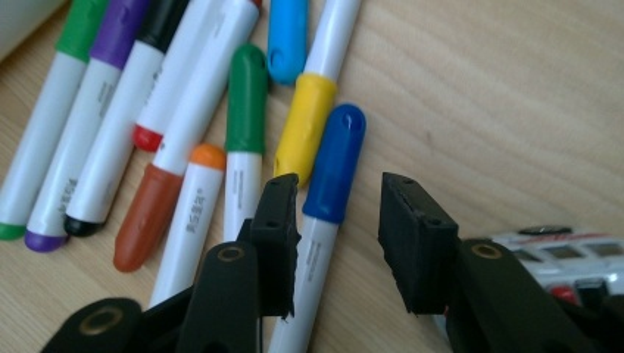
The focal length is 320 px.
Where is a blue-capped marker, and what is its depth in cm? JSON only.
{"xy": [345, 128], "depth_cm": 12.4}
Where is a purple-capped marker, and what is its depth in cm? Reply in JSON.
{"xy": [46, 236], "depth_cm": 13.8}
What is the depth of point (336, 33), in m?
0.128
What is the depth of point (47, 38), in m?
0.160
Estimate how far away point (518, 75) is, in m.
0.131
